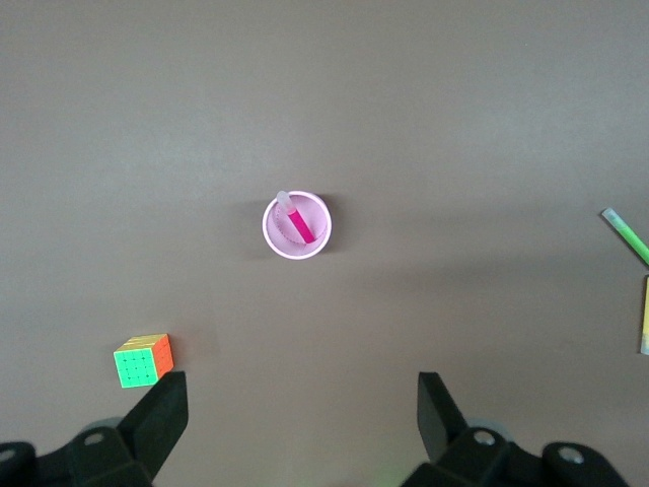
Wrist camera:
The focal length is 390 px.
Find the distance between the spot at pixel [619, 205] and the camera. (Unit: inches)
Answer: 23.6 in.
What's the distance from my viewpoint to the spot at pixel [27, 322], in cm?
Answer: 64.4 cm.
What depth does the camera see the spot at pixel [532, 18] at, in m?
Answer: 0.555 m.
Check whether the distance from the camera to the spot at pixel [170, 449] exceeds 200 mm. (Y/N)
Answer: N.
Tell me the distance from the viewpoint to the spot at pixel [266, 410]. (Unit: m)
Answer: 0.666 m.
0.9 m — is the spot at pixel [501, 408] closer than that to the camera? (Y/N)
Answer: Y.
